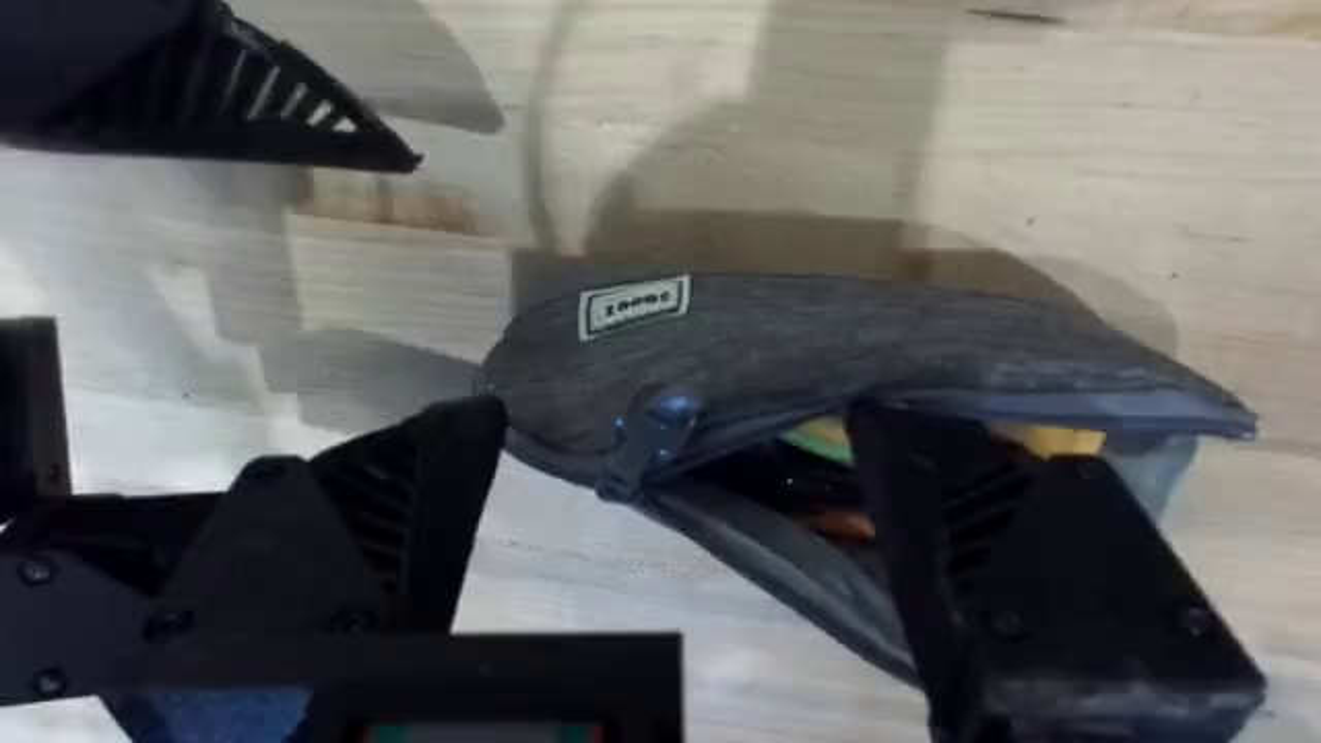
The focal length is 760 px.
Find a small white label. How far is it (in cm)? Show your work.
Location: (622, 306)
Opposite edges: (581, 316), (688, 297)
Size in the image = √((688 - 581)² + (316 - 297)²) = 109 px
Physical size ≈ 3.6 cm
Distance from the camera = focal length × physical size / size in the image = 760 × 3.6 / 109 = 25.1 cm
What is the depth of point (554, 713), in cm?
9.5
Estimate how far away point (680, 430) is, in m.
0.206
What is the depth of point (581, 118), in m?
0.262
